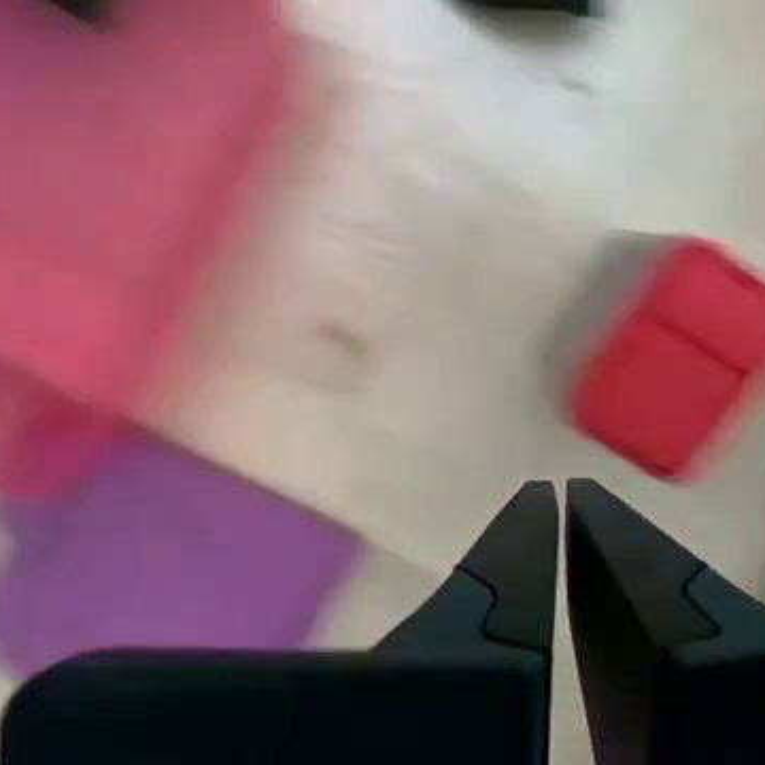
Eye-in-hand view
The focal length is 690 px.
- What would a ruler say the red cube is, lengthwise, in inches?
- Approx. 2.4 in
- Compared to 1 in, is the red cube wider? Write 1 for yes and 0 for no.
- 1
